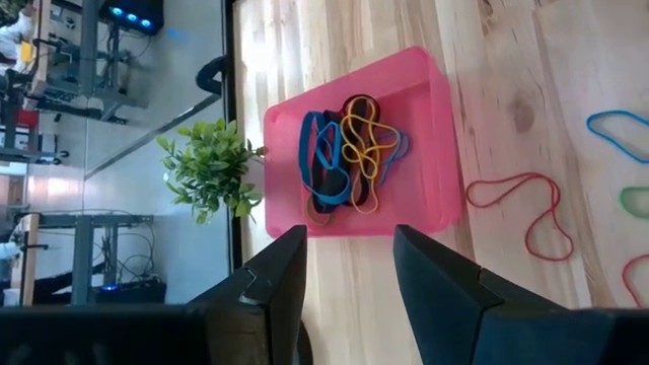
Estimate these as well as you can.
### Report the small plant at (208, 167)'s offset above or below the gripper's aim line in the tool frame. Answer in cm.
down by 7.5 centimetres

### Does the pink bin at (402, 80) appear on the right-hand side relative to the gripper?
yes

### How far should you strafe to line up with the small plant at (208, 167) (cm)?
left by 17.3 centimetres

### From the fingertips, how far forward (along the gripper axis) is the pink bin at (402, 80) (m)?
0.307 metres

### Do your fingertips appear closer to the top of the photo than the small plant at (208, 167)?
no

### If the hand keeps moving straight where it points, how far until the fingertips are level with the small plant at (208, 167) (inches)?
13.0 inches

